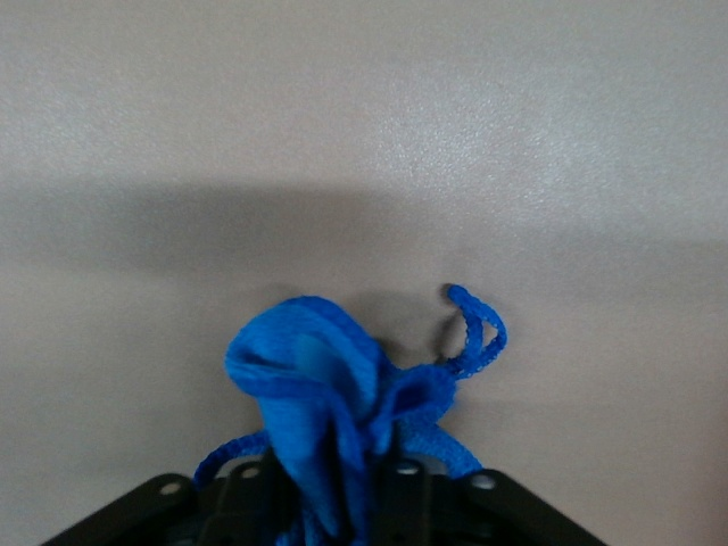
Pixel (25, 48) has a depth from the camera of 13 centimeters.
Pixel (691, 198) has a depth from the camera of 14 centimeters.
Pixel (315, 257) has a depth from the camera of 15 centimeters.
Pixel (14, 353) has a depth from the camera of 15 centimeters.
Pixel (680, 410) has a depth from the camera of 16 centimeters.
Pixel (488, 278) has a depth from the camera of 15 centimeters.
